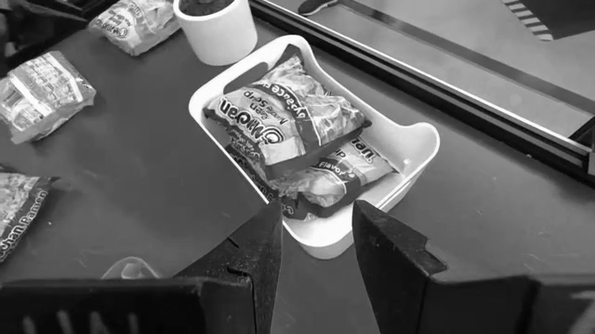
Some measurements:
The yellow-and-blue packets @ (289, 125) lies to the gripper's left.
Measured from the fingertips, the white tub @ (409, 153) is 181 millimetres away.
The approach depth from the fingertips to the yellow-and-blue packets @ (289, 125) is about 157 millimetres.
